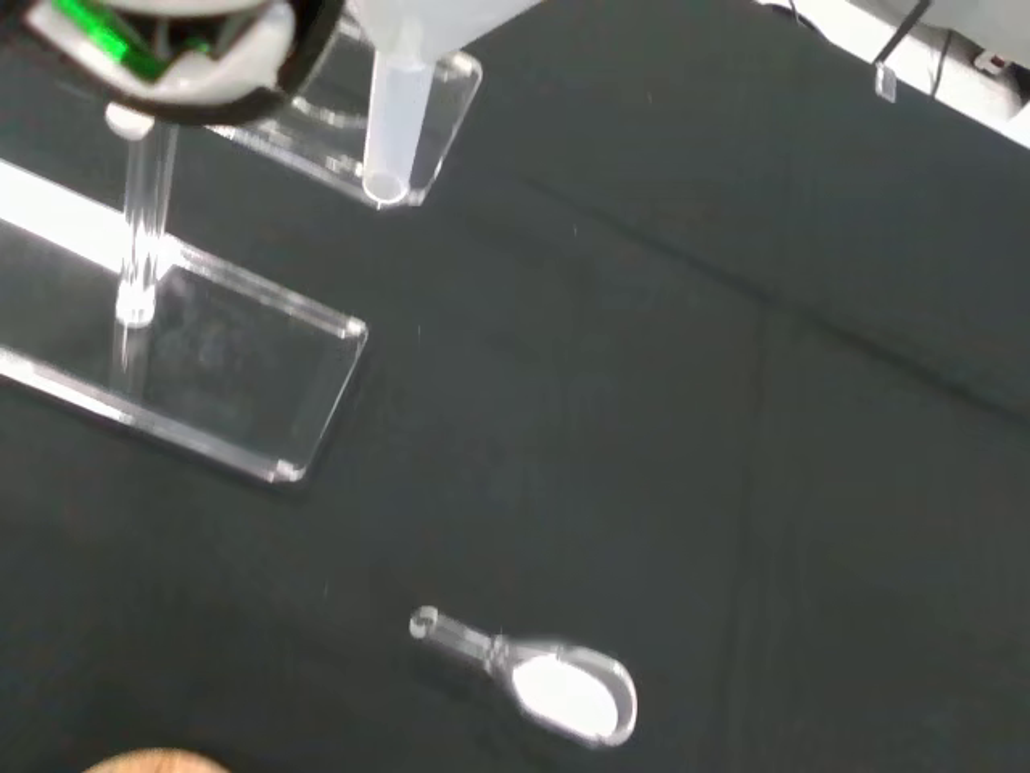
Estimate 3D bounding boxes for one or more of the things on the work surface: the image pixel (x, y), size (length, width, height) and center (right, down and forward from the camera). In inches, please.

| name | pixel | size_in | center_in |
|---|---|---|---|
| clear plastic scoop | [586, 696] | [4.1, 1.2, 0.8] | [0.2, 4.8, 16.8] |

